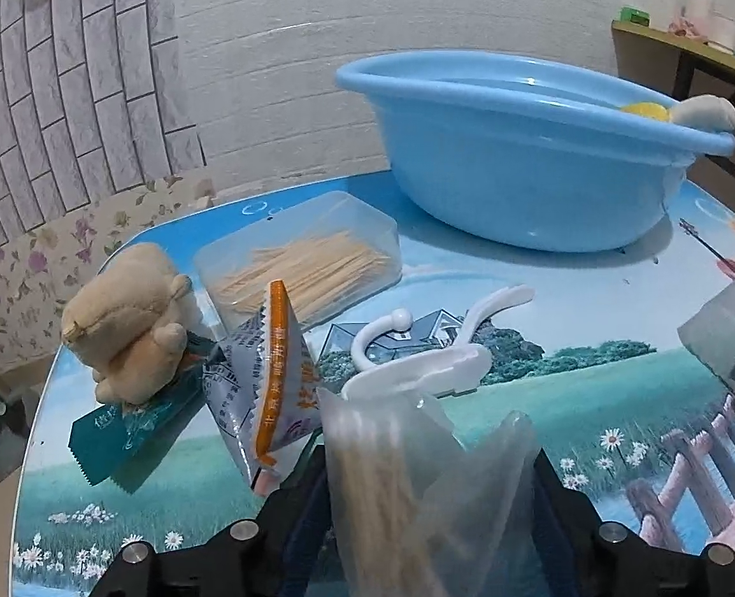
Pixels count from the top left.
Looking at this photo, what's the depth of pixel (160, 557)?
0.064 m, roughly.
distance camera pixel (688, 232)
It's about 0.226 m away.
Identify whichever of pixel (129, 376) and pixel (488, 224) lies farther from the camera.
My answer is pixel (488, 224).
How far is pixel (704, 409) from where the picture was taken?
The depth is 0.114 m.
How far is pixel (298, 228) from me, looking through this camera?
It's roughly 0.199 m from the lens.
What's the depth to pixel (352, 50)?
Approximately 0.628 m.
